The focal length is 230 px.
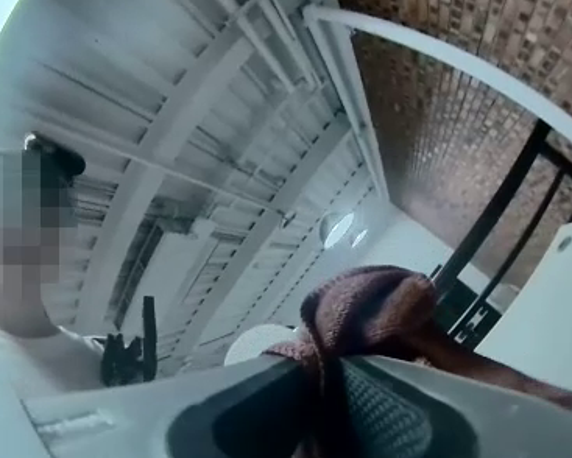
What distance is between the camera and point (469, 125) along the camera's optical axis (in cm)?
128.6

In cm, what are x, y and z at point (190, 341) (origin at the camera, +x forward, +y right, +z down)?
(364.9, -161.8, 184.0)

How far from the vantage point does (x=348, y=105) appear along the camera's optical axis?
2.214 metres

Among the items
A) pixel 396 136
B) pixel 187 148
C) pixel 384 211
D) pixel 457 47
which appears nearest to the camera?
pixel 457 47

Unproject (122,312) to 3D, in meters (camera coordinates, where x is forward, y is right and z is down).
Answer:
(2.232, -1.746, 0.850)

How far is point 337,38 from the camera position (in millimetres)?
1507

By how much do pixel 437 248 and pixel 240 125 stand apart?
4417 mm

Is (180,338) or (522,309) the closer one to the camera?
(522,309)

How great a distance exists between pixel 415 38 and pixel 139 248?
105.15 inches

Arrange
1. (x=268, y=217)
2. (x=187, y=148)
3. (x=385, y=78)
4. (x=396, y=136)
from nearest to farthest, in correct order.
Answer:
(x=385, y=78)
(x=187, y=148)
(x=396, y=136)
(x=268, y=217)

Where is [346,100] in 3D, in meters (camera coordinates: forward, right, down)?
(2.138, 0.572, -1.297)

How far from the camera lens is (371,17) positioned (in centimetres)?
96.8

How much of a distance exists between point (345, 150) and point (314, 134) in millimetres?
834

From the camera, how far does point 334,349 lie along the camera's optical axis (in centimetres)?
9.9

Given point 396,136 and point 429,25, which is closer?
point 429,25

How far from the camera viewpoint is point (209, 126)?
6.368 ft

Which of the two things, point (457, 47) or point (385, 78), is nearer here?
point (457, 47)

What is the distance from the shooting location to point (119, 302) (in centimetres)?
231.7

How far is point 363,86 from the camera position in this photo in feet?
6.338

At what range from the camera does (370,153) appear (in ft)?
10.618

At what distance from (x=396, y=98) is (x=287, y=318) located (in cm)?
446.3

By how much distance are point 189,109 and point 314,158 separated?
1.863 metres

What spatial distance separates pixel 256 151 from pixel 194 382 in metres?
2.572
